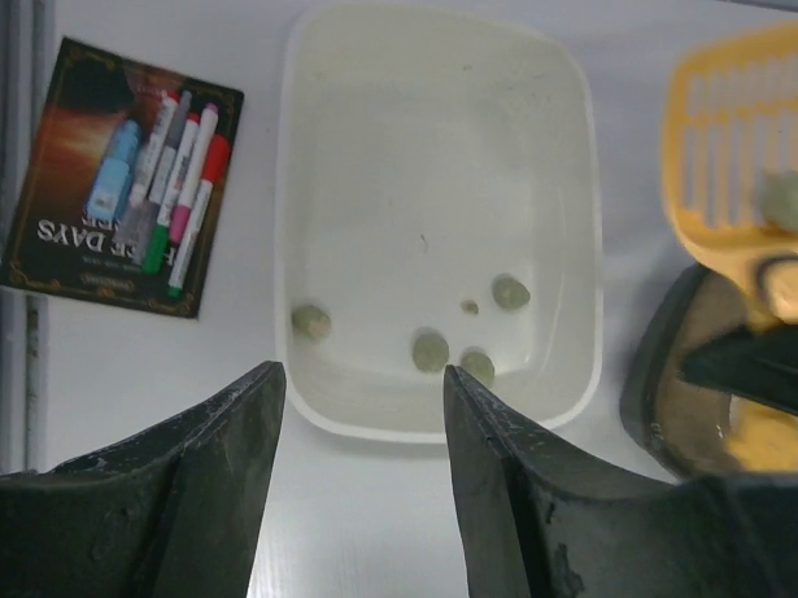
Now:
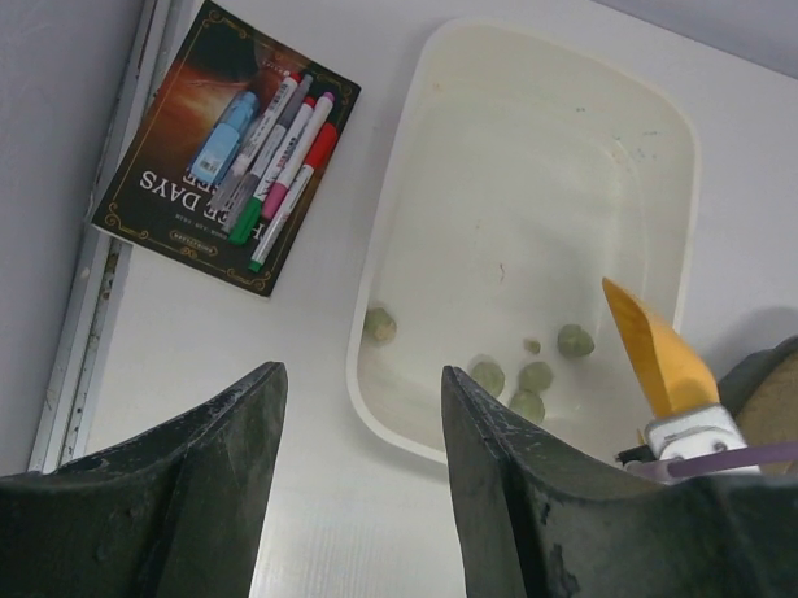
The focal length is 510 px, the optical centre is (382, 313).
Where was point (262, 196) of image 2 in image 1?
[166, 221]
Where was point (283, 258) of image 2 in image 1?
[202, 277]
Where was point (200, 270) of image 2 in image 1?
[121, 307]
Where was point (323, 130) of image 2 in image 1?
[213, 142]
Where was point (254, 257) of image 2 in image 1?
[172, 282]
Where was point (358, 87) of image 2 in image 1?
[240, 93]
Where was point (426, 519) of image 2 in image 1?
[401, 498]
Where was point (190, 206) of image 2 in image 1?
[95, 247]
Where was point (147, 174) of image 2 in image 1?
[43, 224]
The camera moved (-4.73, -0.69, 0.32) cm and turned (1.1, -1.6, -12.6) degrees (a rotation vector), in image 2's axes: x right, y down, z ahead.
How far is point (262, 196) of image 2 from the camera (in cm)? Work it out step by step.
Same point in image 1: (166, 221)
Lens distortion: small
Without the rotation = (166, 221) rotated by (-1.1, 1.6, 12.6) degrees = (207, 189)
Disparity in x = 207 - 262 = -55 px
Pixels from centre = 207 - 382 = -175 px
Depth = (focal length * move right - pixels from centre * move ahead) / disparity = (510 * (-4.73) - (-175) * 0.32) / (-55) = (-2412.3 - (-56)) / (-55) = -2356.3 / (-55) = 42.8 cm
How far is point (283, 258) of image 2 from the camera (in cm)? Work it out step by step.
Same point in image 1: (202, 277)
Lens distortion: small
Without the rotation = (202, 277) rotated by (-1.1, 1.6, 12.6) degrees = (229, 251)
Disparity in x = 229 - 283 = -54 px
Pixels from centre = 229 - 382 = -153 px
Depth = (focal length * move right - pixels from centre * move ahead) / disparity = (510 * (-4.73) - (-153) * 0.32) / (-54) = (-2412.3 - (-48.96)) / (-54) = -2363.34 / (-54) = 43.8 cm
